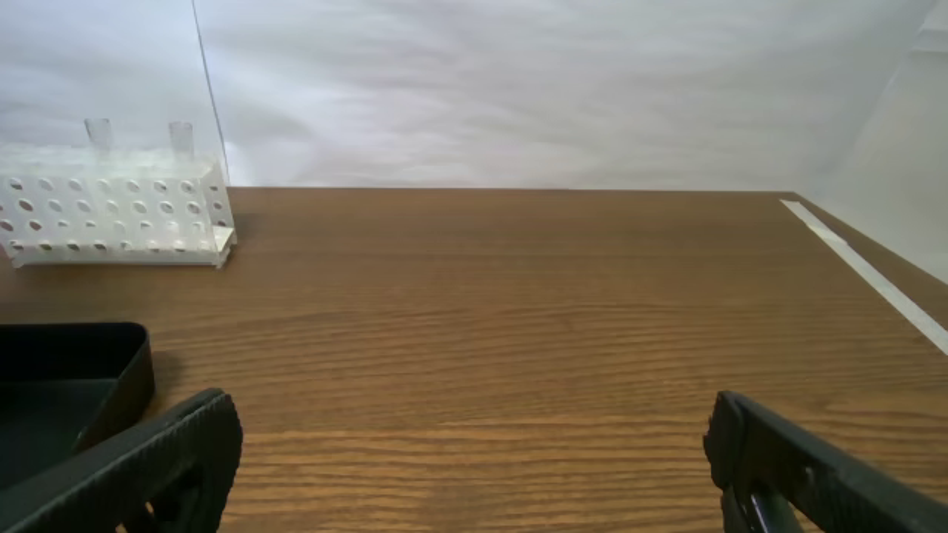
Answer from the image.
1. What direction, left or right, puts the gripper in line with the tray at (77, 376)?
left
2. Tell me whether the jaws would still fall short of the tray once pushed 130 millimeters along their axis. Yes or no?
yes
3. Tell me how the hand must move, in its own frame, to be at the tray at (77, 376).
left: 264 millimeters, then down: 139 millimeters, then forward: 169 millimeters
